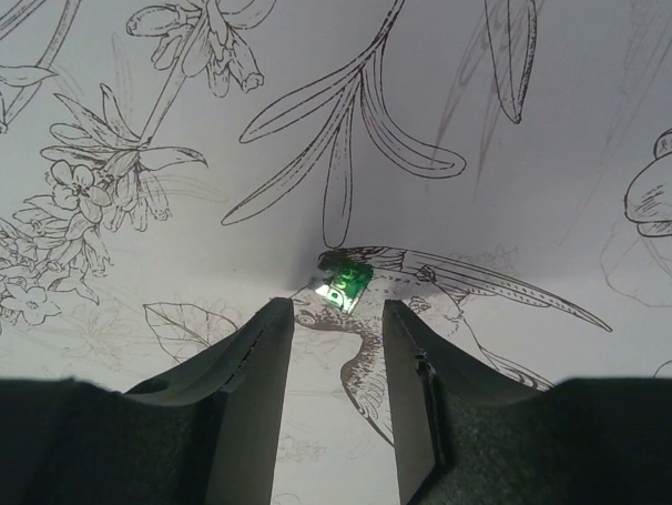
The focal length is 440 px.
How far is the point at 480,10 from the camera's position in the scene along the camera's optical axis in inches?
4.61

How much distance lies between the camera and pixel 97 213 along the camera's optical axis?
0.499 feet

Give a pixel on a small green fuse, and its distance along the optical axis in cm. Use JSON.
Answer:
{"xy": [346, 285], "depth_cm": 15.5}

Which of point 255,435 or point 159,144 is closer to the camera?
point 255,435

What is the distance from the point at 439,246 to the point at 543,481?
0.368 ft

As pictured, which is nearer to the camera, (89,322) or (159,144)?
(159,144)

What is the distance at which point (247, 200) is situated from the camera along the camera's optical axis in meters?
0.15

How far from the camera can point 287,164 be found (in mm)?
140

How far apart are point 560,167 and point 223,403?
0.396ft

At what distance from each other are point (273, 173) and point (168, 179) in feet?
0.12

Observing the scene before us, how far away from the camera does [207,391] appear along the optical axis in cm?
7.1

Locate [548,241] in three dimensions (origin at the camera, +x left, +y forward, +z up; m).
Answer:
(-0.071, 0.144, 0.004)

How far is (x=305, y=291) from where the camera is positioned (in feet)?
0.52

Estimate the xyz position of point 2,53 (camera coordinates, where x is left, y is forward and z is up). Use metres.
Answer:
(0.099, 0.131, 0.059)

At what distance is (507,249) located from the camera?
0.15m

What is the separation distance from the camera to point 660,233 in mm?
140

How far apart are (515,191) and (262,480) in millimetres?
110

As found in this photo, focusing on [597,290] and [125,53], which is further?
[597,290]
